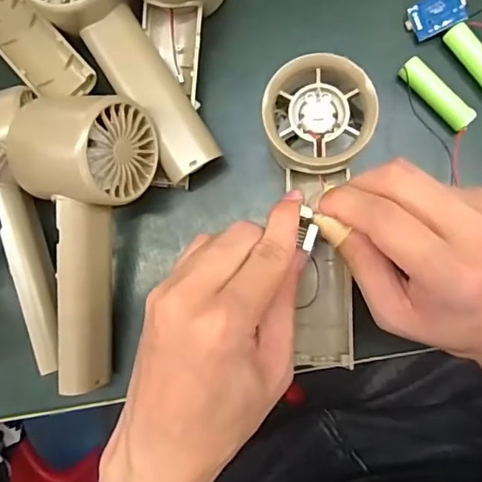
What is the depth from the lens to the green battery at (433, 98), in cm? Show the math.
Edge pixels: (405, 63), (468, 125)
Actual span parallel to the image plane ~ 5.2 cm
Apparent span = sqrt((468 - 405)**2 + (125 - 63)**2) = 88 px
Focal length ~ 510 px
Distance = focal length * actual span / apparent span = 510 * 5.2 / 88 = 30.1 cm
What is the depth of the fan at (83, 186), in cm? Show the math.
Edge pixels: (40, 96), (104, 386)
Actual span parallel to the image plane ~ 15.5 cm
Apparent span = sqrt((104 - 40)**2 + (386 - 96)**2) = 297 px
Distance = focal length * actual span / apparent span = 510 * 15.5 / 297 = 26.6 cm
